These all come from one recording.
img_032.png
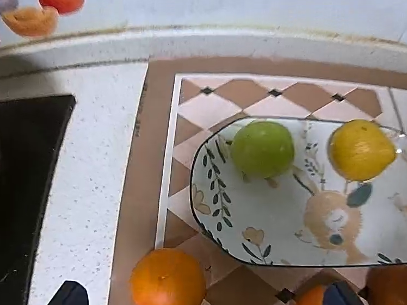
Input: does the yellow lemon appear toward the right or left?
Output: right
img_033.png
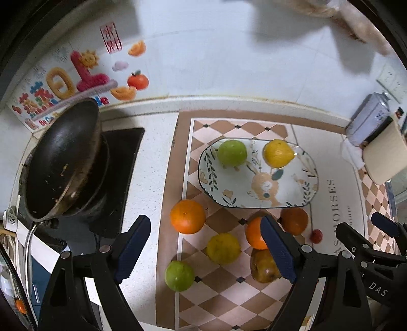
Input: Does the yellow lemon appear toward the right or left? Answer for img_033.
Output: right
